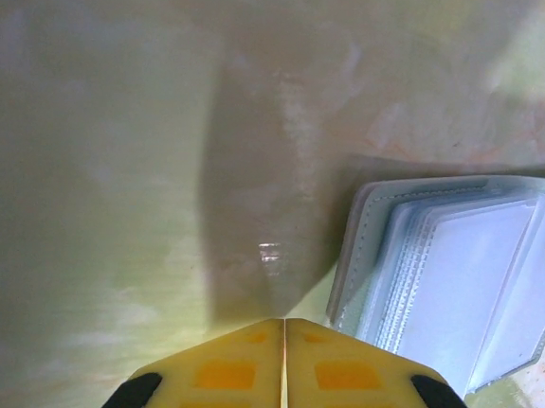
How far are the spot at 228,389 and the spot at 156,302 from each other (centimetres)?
2.6 centimetres
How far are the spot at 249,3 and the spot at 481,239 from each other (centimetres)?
9.2 centimetres
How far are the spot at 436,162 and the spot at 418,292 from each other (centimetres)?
3.7 centimetres
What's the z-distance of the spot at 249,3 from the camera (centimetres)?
6.4 centimetres
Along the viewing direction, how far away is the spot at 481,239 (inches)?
4.3 inches
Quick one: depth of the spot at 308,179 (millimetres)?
85 millimetres
